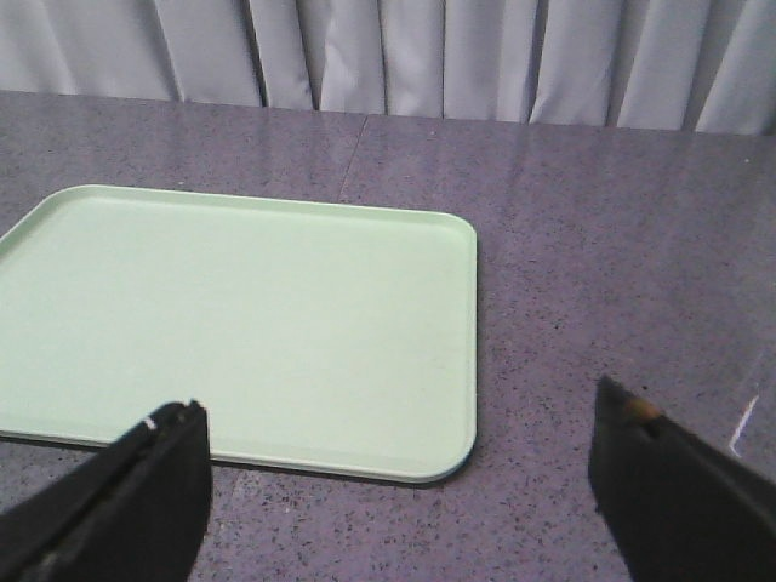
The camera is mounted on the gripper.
How far in front of the end effector tip, along its axis, is the tray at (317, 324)? Measure in cm. Number only.

27.9

How far left or right should I steer the arm to line up with the tray? Measure in cm. Number only. Use signs: + is right.

-5.2

